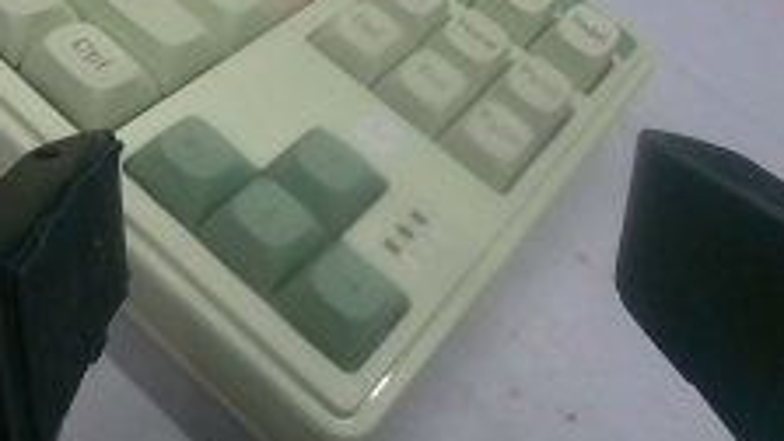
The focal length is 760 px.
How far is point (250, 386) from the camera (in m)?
0.131
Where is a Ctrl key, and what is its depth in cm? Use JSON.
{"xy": [82, 68], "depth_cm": 14.5}
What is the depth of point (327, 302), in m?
0.130
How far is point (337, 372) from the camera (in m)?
0.130
